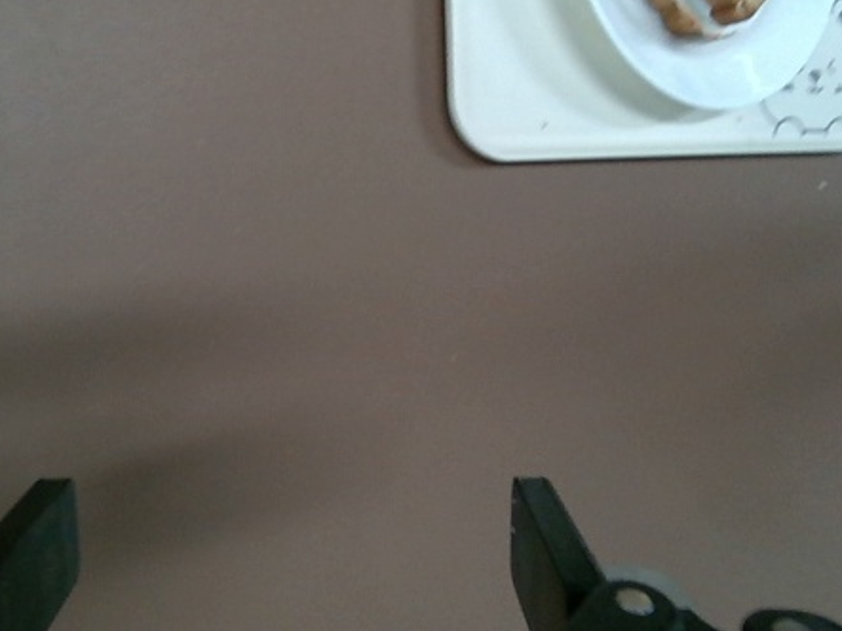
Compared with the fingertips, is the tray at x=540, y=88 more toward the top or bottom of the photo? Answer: top
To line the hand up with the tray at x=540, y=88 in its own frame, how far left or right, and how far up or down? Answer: 120 mm to the right, then 111 mm up
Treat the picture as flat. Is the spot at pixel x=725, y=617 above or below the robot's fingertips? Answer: below
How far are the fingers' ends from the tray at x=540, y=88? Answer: approx 302 mm
